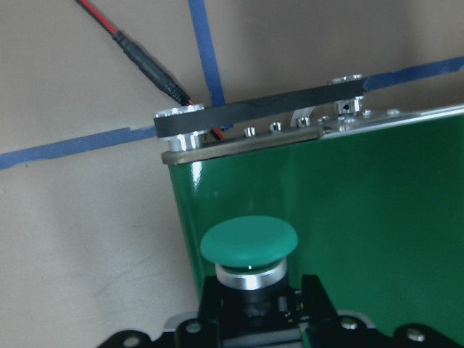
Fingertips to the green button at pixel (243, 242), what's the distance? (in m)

The gap is 0.035 metres.

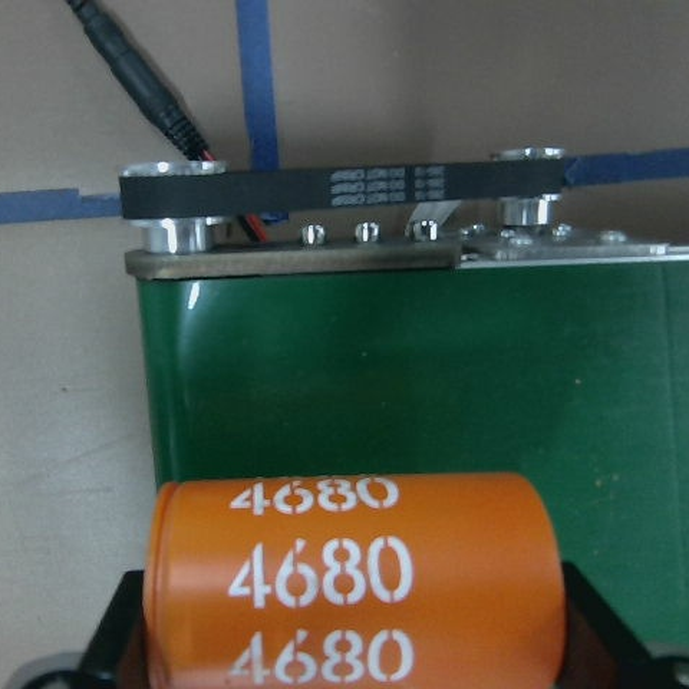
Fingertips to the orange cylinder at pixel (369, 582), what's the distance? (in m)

The gap is 0.037 metres.

